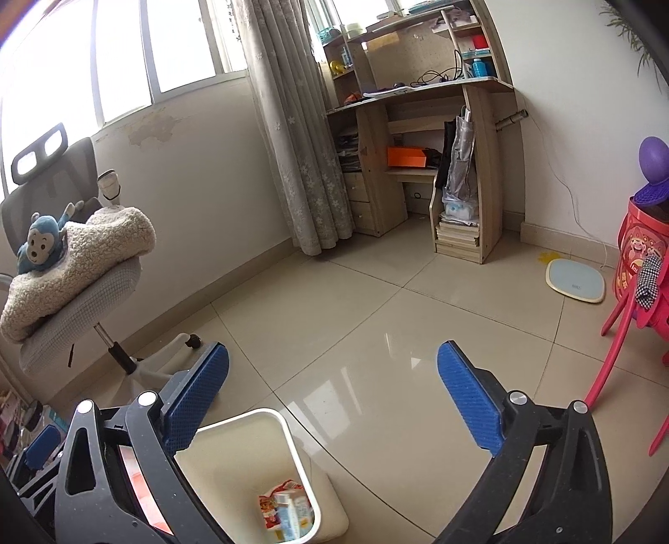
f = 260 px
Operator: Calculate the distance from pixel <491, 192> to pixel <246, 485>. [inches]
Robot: 47.4 inches
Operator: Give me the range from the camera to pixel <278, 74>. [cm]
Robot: 86.2 centimetres
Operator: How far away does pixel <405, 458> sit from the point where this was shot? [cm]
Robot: 44.0 centimetres
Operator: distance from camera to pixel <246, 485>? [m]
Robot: 0.375 metres
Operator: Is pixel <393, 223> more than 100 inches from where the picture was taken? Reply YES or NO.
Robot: NO
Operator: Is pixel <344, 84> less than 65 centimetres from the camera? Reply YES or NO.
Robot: NO
